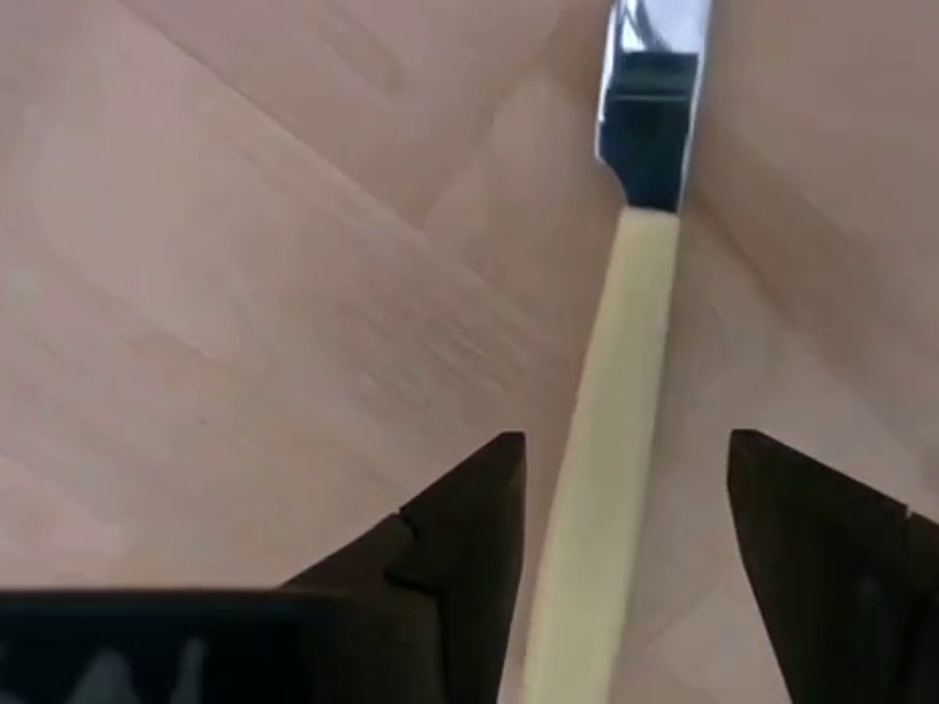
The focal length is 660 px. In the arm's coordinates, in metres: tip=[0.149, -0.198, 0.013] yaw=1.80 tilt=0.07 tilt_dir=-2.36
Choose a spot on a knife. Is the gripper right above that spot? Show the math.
Knife: at (620, 383)
Where the gripper would land: (620, 420)
Gap right in the picture ≈ 0.001 m
Gap up in the picture ≈ 0.008 m
Picture right, in the arm's axes = (cos(yaw), sin(yaw)) = (cos(1.80), sin(1.80)) = (-0.227, 0.974)
Picture up, in the arm's axes = (-sin(yaw), cos(yaw)) = (-0.974, -0.227)
Move = gap right × picture right + gap up × picture up = 0.001 × (-0.227, 0.974) + 0.008 × (-0.974, -0.227) = (-0.008, -0.001) m
New position = tip + move = (0.149, -0.198) + (-0.008, -0.001) = (0.141, -0.199) m
Length of the move = √((-0.008)² + (-0.001)²) = 0.008 m
Lined up (within 0.02 m)? 0.008 < 0.02, so yes
